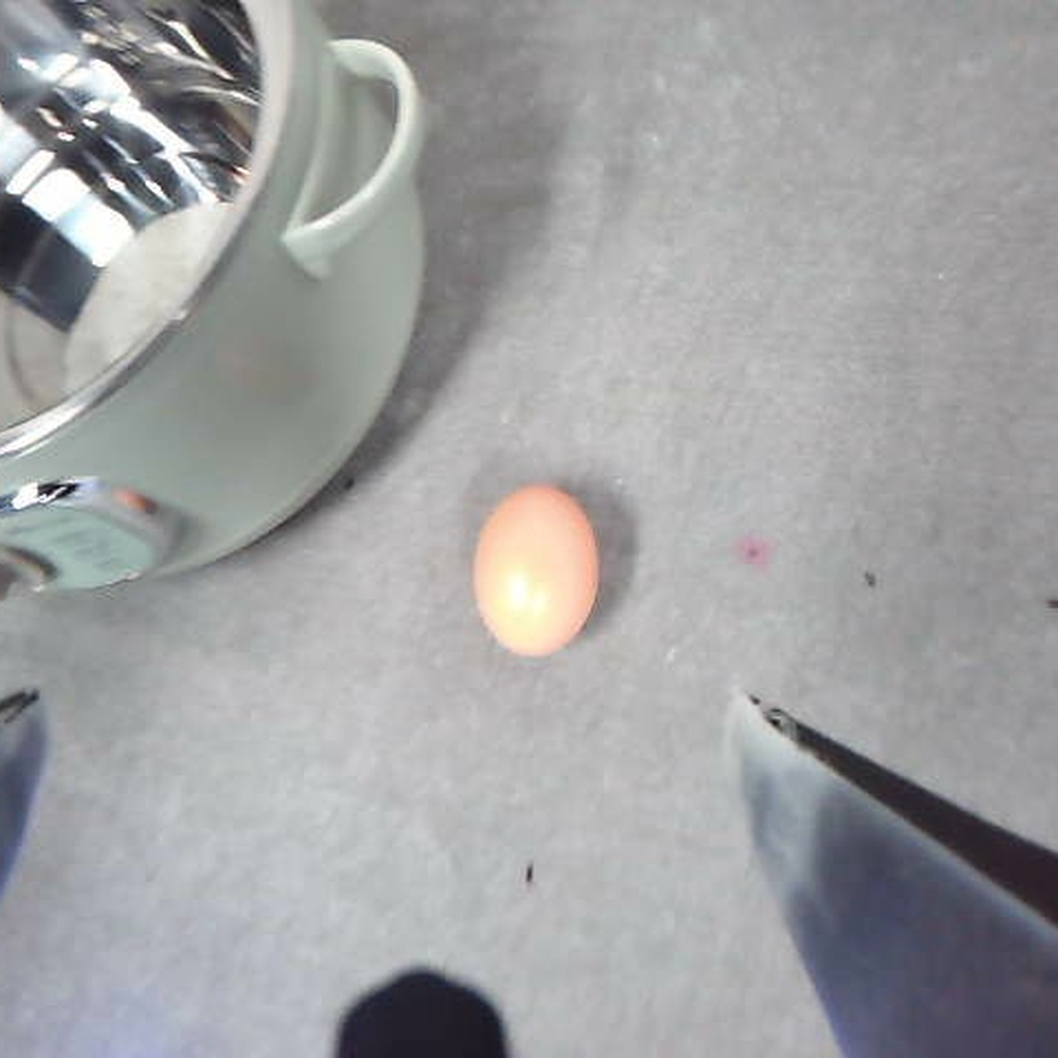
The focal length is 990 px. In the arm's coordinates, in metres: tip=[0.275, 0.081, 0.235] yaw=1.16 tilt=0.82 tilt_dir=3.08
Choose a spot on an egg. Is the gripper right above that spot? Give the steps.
Egg: at (536, 569)
Spot straight below the gripper: (633, 844)
Error right in the image ≈ -0.019 m
Error up in the image ≈ 0.084 m
Image right, in the arm's axes = (cos(yaw), sin(yaw)) = (cos(1.16), sin(1.16)) = (0.399, 0.917)
Image up, in the arm's axes = (-sin(yaw), cos(yaw)) = (-0.917, 0.399)
Move = error right * image right + error up * image up = -0.019 * (0.399, 0.917) + 0.084 * (-0.917, 0.399) = (-0.085, 0.016) m
Goal = tip + move = (0.275, 0.081) + (-0.085, 0.016) = (0.190, 0.097) m
Distance to move = sqrt((-0.085)^2 + 0.016^2) = 0.086 m
Lined up (within 0.02 m)? 0.086 >= 0.02, so no
